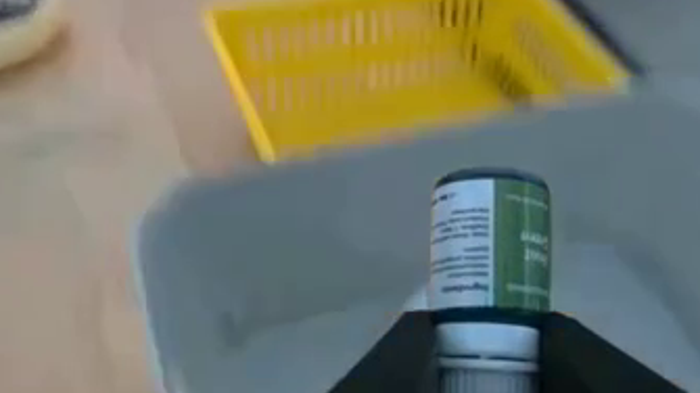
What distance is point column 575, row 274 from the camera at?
About 25.9 cm
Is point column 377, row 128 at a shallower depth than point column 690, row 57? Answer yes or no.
Yes
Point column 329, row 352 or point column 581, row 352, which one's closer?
Point column 581, row 352
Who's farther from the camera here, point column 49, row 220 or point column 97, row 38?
Point column 97, row 38
